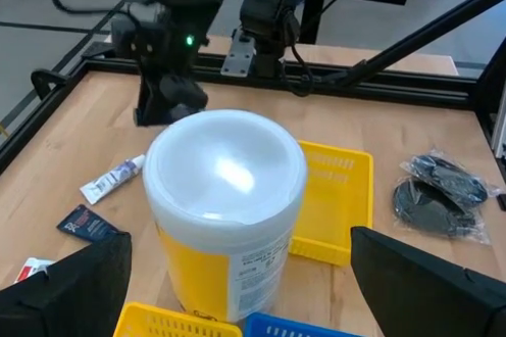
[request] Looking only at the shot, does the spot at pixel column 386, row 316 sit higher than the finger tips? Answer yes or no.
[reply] no
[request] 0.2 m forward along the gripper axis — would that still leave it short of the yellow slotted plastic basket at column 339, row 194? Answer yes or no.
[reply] yes
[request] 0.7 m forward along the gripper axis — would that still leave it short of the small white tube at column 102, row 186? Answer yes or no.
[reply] no
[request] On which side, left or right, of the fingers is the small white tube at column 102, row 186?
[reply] left
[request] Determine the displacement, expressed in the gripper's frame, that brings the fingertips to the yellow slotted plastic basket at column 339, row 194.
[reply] 0.169 m to the right, 0.117 m down, 0.326 m forward
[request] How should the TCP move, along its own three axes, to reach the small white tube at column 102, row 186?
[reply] 0.161 m to the left, 0.110 m down, 0.337 m forward
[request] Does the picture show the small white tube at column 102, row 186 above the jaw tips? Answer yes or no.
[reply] yes
